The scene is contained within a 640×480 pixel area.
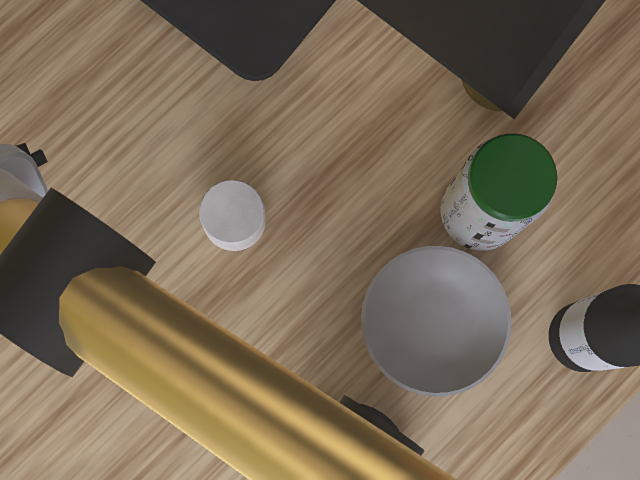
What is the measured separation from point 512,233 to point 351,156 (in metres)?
0.173

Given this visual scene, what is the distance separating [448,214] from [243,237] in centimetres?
17.0

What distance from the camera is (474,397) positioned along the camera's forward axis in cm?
92.9

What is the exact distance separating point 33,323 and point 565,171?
539 millimetres

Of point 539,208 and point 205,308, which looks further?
point 205,308

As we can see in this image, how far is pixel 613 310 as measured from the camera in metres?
0.781

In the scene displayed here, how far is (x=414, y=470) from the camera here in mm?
506

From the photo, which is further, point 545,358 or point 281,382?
point 545,358

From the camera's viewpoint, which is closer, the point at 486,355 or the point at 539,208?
the point at 539,208

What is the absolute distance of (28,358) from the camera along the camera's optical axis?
925mm

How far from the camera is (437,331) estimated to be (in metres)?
0.933

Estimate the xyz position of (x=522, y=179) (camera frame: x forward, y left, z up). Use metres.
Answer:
(0.804, -0.148, 0.044)

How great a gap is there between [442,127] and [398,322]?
0.176 meters

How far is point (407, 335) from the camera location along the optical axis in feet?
3.056

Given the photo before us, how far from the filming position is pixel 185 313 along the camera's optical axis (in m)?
0.571

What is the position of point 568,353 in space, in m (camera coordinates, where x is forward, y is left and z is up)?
(0.888, -0.201, -0.092)

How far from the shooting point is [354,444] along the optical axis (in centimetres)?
51.3
